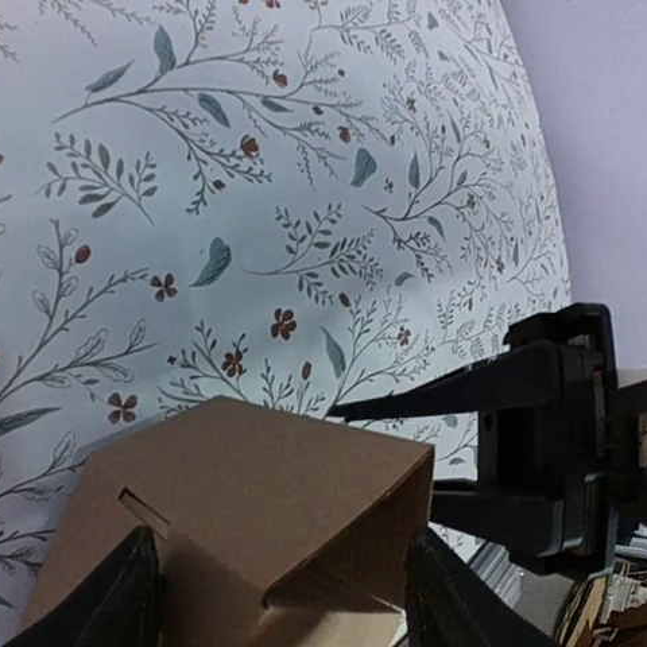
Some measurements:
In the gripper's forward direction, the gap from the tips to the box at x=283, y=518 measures 6 millimeters.
